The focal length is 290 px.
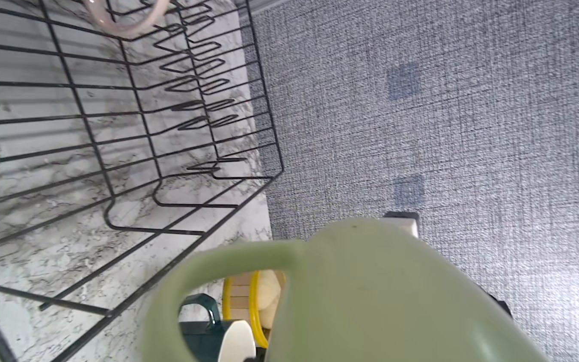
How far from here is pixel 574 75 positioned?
2.021 feet

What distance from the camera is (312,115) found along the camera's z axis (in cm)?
76.2

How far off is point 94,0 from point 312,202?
0.599 m

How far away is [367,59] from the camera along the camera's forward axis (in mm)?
718

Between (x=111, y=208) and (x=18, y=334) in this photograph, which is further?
(x=111, y=208)

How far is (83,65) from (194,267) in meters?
0.320

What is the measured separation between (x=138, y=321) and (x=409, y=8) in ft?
2.501

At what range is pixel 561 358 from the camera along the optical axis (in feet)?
2.092

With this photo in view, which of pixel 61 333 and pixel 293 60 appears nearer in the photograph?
pixel 61 333

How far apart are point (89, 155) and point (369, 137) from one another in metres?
0.597

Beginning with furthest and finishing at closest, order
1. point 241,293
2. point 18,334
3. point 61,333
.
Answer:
point 241,293, point 61,333, point 18,334

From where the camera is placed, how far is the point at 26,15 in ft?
0.817

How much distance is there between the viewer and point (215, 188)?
51.0 cm

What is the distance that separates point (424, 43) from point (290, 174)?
0.403 meters

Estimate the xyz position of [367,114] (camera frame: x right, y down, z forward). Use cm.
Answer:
(18.3, -14.3, 72.3)

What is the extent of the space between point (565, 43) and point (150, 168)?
0.778 metres

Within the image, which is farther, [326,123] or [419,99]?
[326,123]

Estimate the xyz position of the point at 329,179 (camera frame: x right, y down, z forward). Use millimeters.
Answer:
(101, 0, 757)

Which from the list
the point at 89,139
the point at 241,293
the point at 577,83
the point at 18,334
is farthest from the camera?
the point at 577,83

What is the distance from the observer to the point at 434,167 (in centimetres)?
68.8

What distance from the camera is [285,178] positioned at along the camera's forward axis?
2.593 ft

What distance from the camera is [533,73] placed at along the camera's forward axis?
0.633 metres

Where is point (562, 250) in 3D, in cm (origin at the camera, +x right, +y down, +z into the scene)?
(55.9, 13.7, 63.0)
